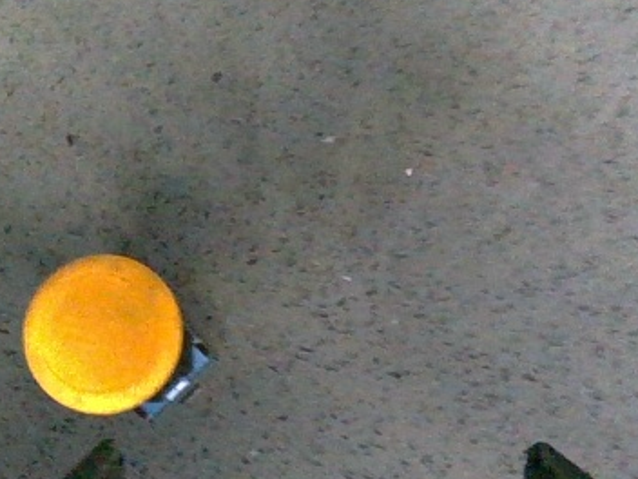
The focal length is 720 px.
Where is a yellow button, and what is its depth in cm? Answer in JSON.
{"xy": [104, 320], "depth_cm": 16.6}
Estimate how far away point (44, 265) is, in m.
0.244
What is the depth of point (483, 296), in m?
0.239
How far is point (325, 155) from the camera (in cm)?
24.8
